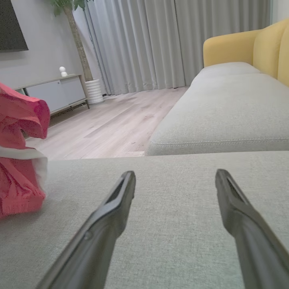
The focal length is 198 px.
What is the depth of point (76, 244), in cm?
6.5
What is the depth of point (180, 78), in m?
3.487
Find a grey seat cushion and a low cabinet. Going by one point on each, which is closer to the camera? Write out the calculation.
Grey seat cushion: pixel (244, 116), depth ≈ 57.5 cm
Low cabinet: pixel (56, 92), depth ≈ 235.2 cm
Depths: 57.5 < 235.2
Closer to the camera: grey seat cushion
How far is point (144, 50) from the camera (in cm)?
340.9
